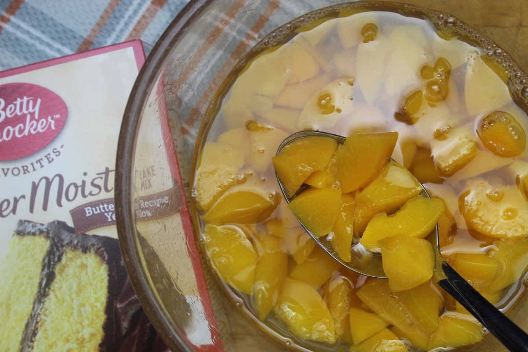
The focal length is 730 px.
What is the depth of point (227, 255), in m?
0.305
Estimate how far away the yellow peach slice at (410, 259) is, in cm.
27.1
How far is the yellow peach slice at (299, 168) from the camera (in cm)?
28.6
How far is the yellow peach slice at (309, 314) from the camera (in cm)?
29.7
